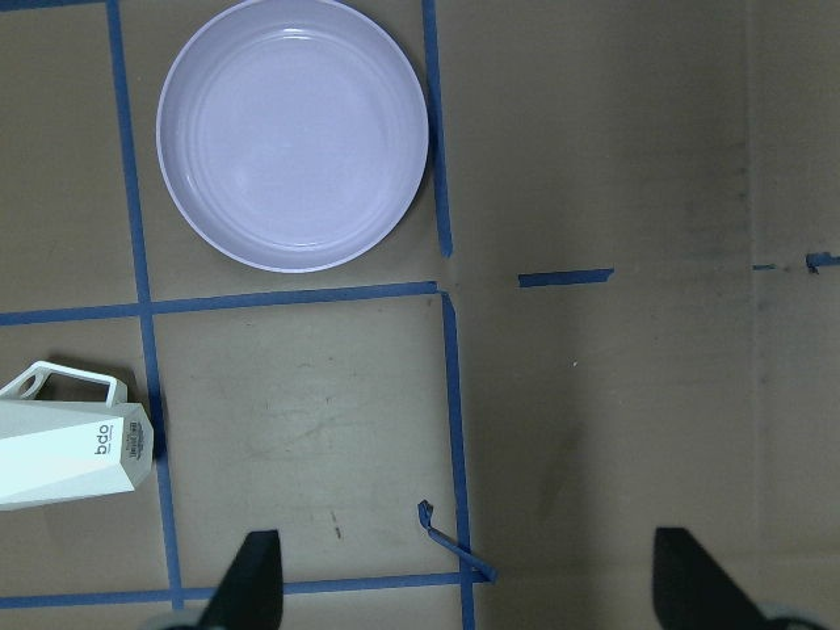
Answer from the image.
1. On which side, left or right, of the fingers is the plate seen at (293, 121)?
Left, judging by the image.
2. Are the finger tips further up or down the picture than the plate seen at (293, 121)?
In the picture, the finger tips appear further down.
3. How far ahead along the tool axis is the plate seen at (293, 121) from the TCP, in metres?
Around 0.321 m to go.
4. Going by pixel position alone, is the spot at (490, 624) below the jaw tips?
Yes.
